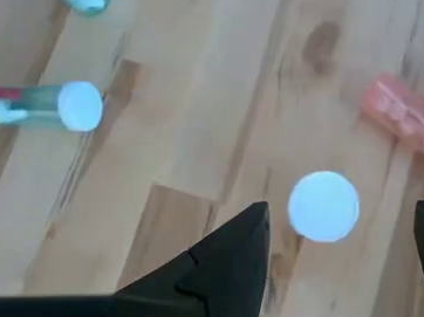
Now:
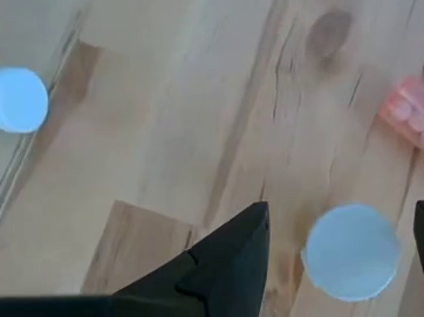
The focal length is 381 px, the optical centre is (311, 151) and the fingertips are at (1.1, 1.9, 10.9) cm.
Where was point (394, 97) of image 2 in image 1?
[375, 93]
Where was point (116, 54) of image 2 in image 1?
[153, 68]
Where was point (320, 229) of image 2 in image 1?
[303, 191]
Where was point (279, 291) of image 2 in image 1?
[283, 255]
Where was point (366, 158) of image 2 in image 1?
[353, 146]
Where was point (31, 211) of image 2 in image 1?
[91, 191]
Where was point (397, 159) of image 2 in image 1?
[380, 147]
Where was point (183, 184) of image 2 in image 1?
[205, 167]
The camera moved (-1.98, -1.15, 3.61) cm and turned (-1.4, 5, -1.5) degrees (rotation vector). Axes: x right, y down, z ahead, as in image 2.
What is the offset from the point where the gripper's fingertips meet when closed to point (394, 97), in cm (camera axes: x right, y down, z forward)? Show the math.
In image 1: (375, 93)
Lens distortion: small
Corrected for the turn = (375, 93) rotated by (1.4, -5, 1.5) degrees = (343, 85)
Shift in x = 343 - 394 = -51 px
Pixels from centre = 343 - 311 = 32 px
Depth = (focal length × move right - pixels from centre × move ahead) / shift = (381 × (-1.98) - 32 × 3.61) / (-51) = (-754.38 - 115.52) / (-51) = -869.9 / (-51) = 17.1 cm
Right of the camera = (x - centre x) × depth / focal length = (394 - 311) × 17.1 / 381 = 3.7 cm
Down from the camera = (y - centre y) × depth / focal length = (97 - 151) × 17.1 / 381 = -2.4 cm
From the fingertips = (right, down, depth) - fingertips = (3.7, -2.4, 17.1) - (1.1, 1.9, 10.9) = (2.6, -4.3, 6.2) cm
Would the fingertips close on that exact spot? no
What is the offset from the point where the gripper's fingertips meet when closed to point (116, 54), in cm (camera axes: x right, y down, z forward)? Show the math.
In image 1: (153, 68)
Lens distortion: small
Corrected for the turn = (153, 68) rotated by (1.4, -5, 1.5) degrees = (114, 50)
Shift in y = 50 - 54 = -4 px, too small to triangulate
Depth ≈ 17.3 cm
Right of the camera = (x - centre x) × depth / focal length = (116 - 311) × 17.3 / 381 = -8.9 cm
Down from the camera = (y - centre y) × depth / focal length = (54 - 151) × 17.3 / 381 = -4.4 cm
From the fingertips = (right, down, depth) - fingertips = (-8.9, -4.4, 17.3) - (1.1, 1.9, 10.9) = (-10.0, -6.3, 6.4) cm
Would the fingertips close on that exact spot? no
